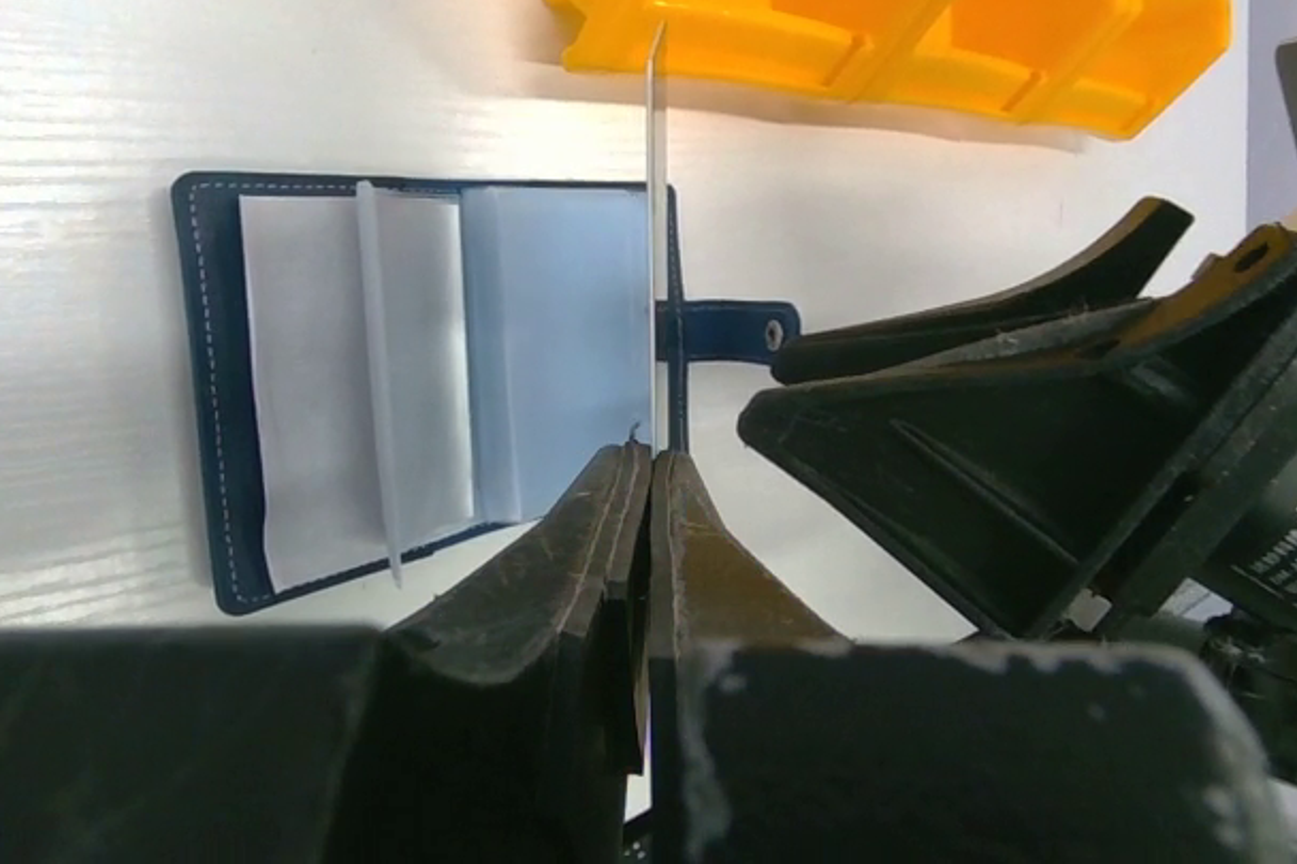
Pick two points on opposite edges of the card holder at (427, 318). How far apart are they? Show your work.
Actual span ~ 17.3 cm
Opposite edges: (195, 396), (797, 332)
Span in pixels = sqrt((797 - 195)**2 + (396 - 332)**2) = 605 px
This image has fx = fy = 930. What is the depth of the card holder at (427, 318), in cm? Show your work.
Distance from the camera = focal length * actual span / span in pixels = 930 * 17.3 / 605 = 26.6 cm
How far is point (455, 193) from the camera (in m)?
0.264
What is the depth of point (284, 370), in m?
0.227
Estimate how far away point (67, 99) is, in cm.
20.1
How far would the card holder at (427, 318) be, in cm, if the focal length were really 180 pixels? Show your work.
Distance from the camera = focal length * actual span / span in pixels = 180 * 17.3 / 605 = 5.1 cm
